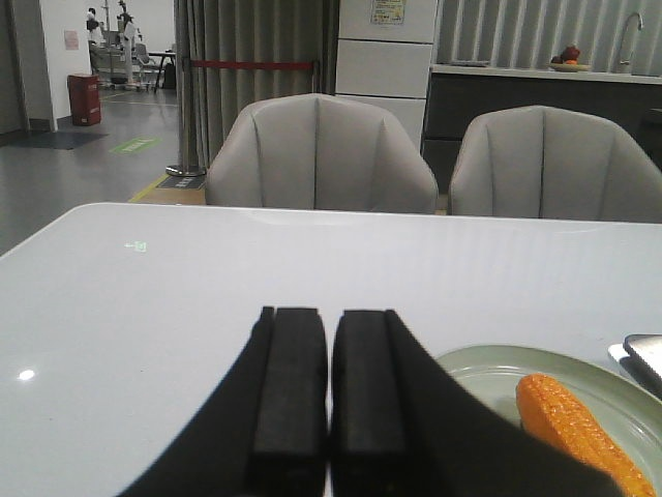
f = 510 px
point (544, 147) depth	120.0 cm
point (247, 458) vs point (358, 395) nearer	point (247, 458)
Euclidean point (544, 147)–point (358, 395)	123.5 cm
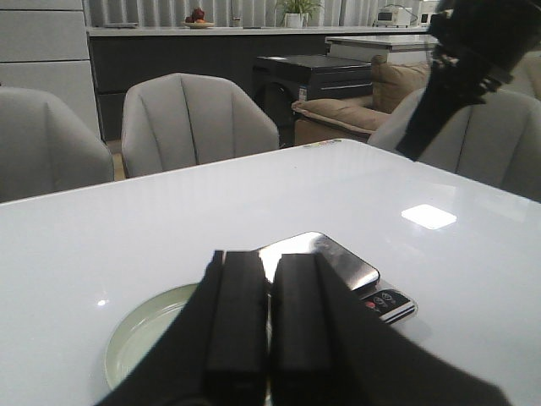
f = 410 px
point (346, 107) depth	192.2 cm
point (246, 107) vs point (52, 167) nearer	point (52, 167)
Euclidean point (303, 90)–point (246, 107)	95.5 cm
